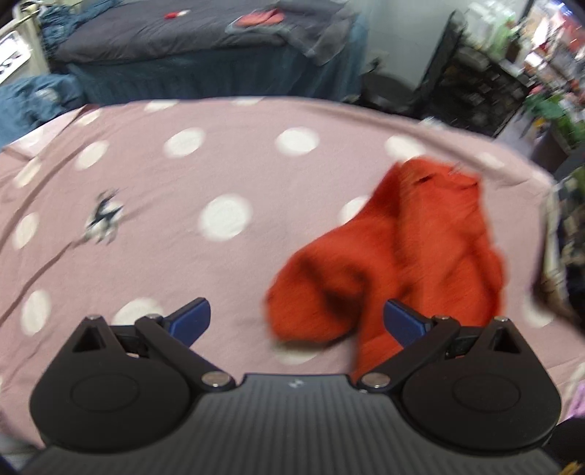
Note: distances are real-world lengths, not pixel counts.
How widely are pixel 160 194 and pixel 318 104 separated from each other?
1.061 feet

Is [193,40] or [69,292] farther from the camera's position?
[193,40]

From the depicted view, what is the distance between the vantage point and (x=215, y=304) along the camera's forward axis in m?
0.29

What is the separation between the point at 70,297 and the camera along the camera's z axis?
10.26 inches

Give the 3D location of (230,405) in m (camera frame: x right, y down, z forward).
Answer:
(-0.015, 0.038, 0.052)

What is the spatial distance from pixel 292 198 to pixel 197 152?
0.17 meters

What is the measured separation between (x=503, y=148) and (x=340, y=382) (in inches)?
23.56

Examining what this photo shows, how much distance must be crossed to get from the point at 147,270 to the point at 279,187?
0.21 meters

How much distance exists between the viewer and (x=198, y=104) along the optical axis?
456 millimetres

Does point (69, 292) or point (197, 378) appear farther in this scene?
point (69, 292)

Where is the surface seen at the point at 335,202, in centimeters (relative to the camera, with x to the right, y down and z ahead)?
(5.3, -4.7, 35.1)

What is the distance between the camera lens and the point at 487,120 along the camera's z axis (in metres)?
0.81

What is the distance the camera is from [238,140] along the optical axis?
1.329 feet

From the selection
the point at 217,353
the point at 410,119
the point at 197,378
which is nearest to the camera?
the point at 197,378

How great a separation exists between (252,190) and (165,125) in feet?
0.75

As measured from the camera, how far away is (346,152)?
0.40 meters

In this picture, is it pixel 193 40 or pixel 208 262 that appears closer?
pixel 208 262

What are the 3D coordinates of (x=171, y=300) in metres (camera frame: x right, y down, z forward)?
(-0.144, 0.073, 0.287)

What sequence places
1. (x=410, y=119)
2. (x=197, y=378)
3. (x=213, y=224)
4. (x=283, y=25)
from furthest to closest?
(x=410, y=119) > (x=283, y=25) > (x=213, y=224) > (x=197, y=378)

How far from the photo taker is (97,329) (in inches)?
2.98

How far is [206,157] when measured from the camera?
1.256ft

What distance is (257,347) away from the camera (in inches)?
10.49

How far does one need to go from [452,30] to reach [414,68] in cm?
43.4
